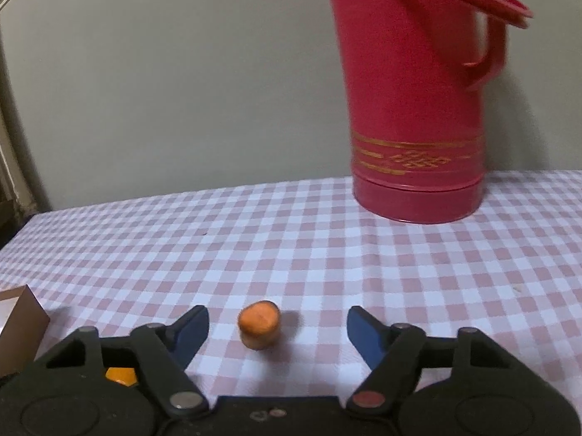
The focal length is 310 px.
Suppose the picture is mirrored top-to-bottom. Is the red flask then to the right or left of the carrot stub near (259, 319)?
a: left
b: right
Answer:
b
If I want to set a napkin beside the carrot stub on the side away from the red flask, which side of the carrot stub is that in the image, right or left?
a: left
b: right
Answer:
a
